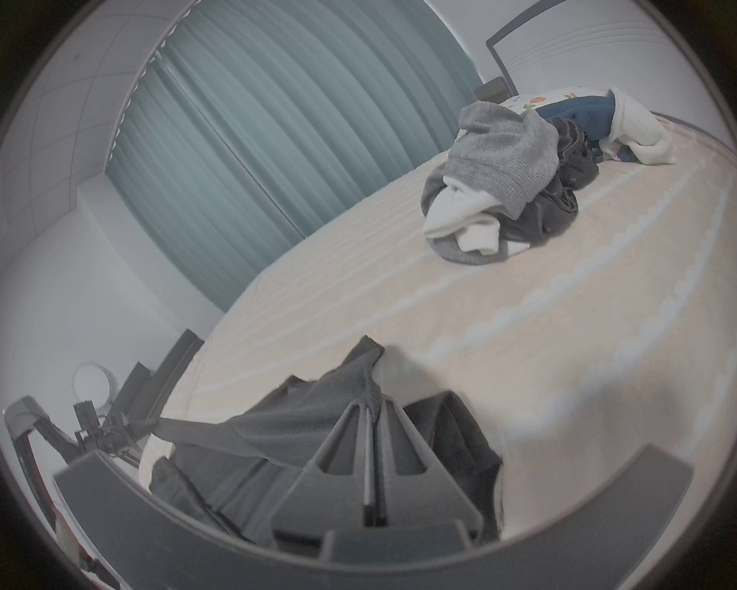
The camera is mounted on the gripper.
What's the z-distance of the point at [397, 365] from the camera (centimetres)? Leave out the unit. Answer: 16.7
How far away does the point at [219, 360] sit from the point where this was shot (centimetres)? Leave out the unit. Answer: 50.8
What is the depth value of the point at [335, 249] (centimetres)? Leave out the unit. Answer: 58.7
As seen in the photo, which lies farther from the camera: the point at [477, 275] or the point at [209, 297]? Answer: point at [209, 297]
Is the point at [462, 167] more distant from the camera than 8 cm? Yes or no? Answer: yes
